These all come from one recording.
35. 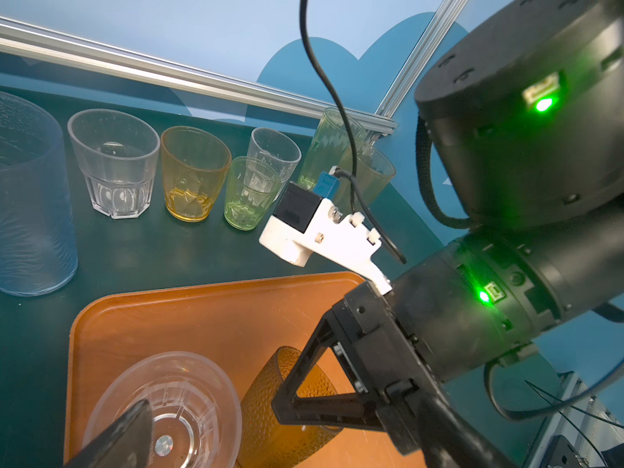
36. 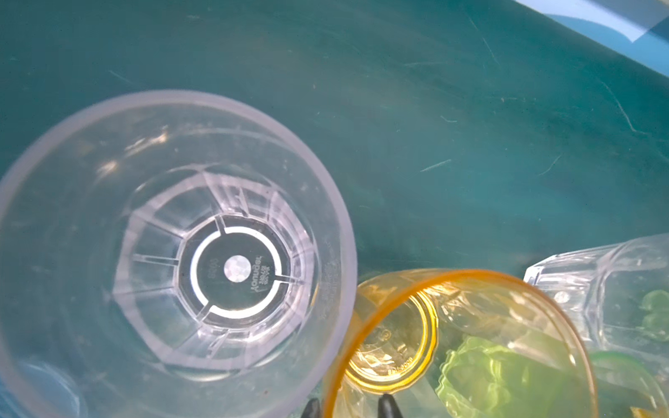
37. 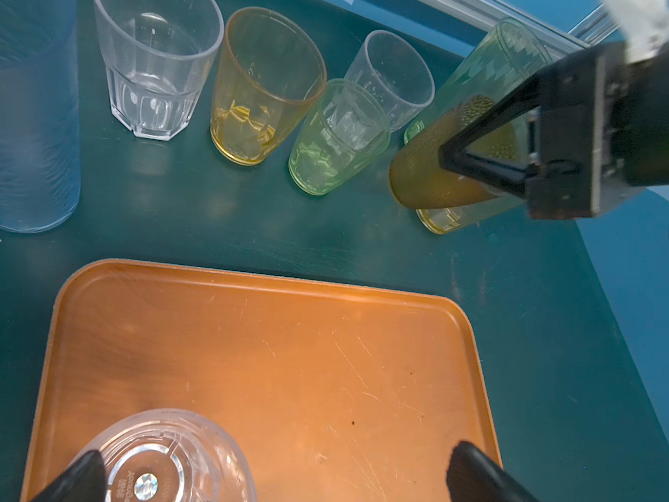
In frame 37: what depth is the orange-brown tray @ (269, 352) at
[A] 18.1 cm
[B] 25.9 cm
B

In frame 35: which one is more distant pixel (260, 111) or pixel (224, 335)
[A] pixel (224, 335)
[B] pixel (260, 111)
B

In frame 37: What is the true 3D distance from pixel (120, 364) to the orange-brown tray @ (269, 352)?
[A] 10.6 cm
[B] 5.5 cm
A

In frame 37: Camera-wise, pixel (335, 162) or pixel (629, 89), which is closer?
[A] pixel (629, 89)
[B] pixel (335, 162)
A

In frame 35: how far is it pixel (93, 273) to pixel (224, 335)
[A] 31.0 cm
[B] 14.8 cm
B

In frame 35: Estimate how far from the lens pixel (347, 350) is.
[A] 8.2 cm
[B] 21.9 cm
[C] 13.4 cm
C

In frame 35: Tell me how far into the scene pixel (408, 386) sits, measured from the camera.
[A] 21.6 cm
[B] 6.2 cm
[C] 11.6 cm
C

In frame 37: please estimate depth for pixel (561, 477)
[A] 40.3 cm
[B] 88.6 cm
A

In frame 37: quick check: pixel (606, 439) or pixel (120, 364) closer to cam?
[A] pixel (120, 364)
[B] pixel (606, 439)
A

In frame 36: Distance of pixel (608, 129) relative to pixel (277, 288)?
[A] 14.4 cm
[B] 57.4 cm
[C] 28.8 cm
C

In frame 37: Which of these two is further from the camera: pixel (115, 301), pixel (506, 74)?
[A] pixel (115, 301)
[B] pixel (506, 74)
B

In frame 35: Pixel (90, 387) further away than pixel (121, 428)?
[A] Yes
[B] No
A

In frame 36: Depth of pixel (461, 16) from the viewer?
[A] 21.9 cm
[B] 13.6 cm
A

